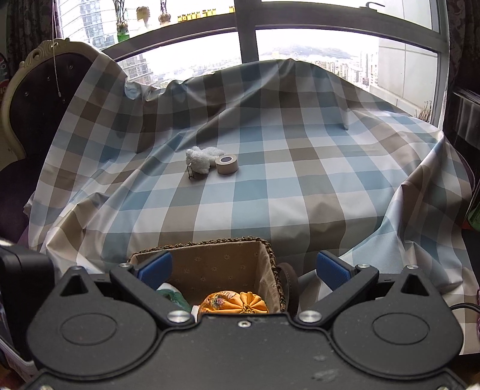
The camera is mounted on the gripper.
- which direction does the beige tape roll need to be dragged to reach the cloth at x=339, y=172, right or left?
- Right
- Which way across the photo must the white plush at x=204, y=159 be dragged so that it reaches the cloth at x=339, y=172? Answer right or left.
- Right
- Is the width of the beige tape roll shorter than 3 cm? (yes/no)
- No
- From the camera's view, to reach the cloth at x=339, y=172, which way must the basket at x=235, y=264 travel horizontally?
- Right
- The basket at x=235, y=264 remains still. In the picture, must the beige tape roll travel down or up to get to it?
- Down
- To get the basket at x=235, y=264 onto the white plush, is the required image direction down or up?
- Up
